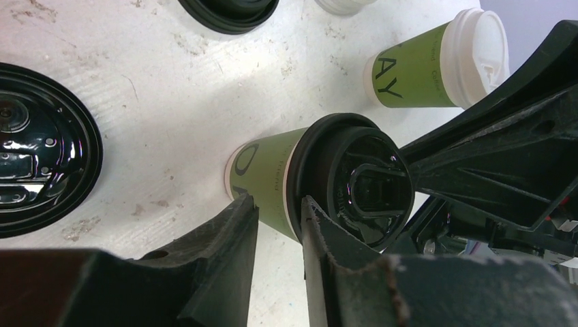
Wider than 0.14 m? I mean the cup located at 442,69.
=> no
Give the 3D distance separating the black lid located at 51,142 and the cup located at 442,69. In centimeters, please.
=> 29.4 cm or so.
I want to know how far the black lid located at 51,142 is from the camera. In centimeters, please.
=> 17.3 cm.
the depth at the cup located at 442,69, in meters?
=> I'd say 0.252 m.
